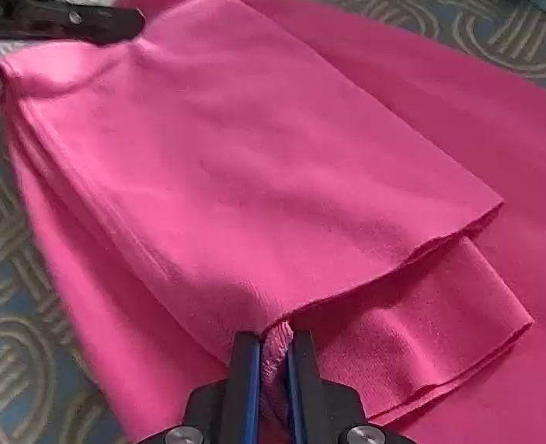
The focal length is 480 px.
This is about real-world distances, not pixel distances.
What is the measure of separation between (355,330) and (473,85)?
0.360 ft

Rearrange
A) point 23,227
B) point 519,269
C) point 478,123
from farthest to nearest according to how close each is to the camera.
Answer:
point 23,227 → point 478,123 → point 519,269

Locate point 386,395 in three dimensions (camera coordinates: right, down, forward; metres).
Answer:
(0.031, 0.047, 0.121)

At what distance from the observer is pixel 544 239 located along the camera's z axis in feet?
0.445

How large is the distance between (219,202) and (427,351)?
0.286 feet

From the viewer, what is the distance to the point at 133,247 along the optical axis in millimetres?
159

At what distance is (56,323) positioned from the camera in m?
0.169

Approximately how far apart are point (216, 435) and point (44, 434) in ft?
0.330

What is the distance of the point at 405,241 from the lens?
0.142 metres

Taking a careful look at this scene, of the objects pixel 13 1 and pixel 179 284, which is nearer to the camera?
pixel 179 284

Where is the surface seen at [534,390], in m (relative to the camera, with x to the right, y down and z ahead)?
(0.073, 0.047, 0.114)

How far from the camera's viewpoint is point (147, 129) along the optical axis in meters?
0.203

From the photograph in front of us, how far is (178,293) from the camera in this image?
0.146m

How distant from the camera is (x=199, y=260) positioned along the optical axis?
0.150m

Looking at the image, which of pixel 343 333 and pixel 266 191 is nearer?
pixel 343 333

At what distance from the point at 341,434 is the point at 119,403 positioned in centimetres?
8.0

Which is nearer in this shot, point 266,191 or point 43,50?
point 266,191

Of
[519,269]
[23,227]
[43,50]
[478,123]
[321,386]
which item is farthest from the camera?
[43,50]

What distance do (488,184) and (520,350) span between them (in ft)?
0.190

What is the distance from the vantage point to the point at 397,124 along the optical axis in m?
0.172

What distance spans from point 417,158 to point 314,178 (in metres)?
0.037

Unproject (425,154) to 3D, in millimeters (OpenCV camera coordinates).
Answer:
(54, -24, 162)

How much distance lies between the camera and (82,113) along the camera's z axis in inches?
8.67
